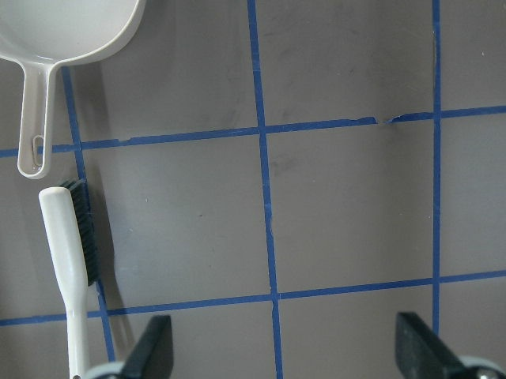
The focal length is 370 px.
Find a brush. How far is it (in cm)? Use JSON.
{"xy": [64, 204], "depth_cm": 43.4}
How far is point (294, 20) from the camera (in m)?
0.466
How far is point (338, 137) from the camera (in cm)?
49.4
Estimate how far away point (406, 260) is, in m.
0.529
